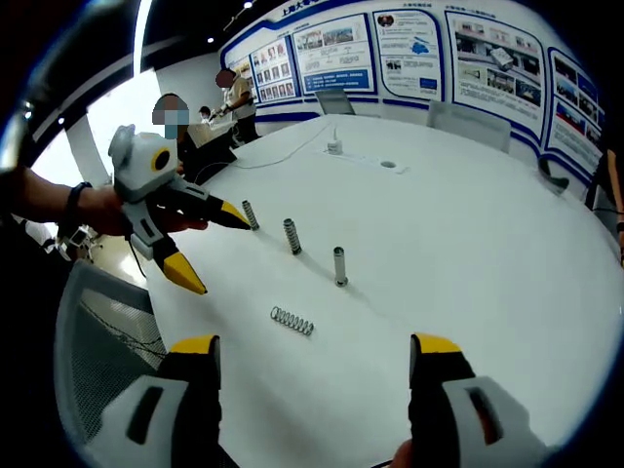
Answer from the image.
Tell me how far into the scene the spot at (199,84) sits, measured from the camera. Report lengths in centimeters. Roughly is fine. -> It's about 282 cm away.
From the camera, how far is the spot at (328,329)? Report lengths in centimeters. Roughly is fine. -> 21 cm.
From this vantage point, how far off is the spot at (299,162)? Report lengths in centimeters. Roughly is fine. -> Roughly 56 cm from the viewpoint.
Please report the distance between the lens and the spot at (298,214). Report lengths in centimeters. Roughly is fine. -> That's 37 cm.
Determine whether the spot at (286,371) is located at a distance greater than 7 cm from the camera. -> Yes
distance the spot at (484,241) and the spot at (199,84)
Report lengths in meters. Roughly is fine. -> Around 4.99 m, point to point.
